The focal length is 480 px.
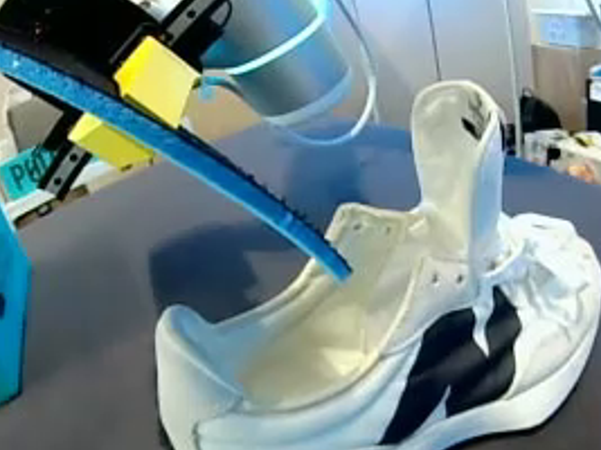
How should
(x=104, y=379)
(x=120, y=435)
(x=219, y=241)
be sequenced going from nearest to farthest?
(x=120, y=435), (x=104, y=379), (x=219, y=241)

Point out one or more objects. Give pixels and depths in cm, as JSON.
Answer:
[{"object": "bright blue underside", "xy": [46, 77], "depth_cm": 8.8}, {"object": "dark side panel", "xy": [442, 361], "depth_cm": 19.5}]

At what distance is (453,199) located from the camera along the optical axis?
0.772 ft

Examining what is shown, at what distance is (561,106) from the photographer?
2.681 m

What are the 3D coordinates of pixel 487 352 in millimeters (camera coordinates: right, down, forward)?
(88, 57, 206)

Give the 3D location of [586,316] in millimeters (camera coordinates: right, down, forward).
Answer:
(165, 43, 236)

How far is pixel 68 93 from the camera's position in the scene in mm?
91

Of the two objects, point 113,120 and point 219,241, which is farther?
point 219,241

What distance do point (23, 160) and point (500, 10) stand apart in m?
2.601

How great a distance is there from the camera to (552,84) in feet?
8.838

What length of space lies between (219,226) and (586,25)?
2793mm

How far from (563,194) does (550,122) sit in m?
2.370

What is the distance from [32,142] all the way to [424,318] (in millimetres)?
1798

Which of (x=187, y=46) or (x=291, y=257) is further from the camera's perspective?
(x=291, y=257)

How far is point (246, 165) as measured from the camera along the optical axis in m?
0.803

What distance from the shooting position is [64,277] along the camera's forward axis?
577 millimetres

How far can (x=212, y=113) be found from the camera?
2219mm

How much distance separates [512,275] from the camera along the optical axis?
0.225 m
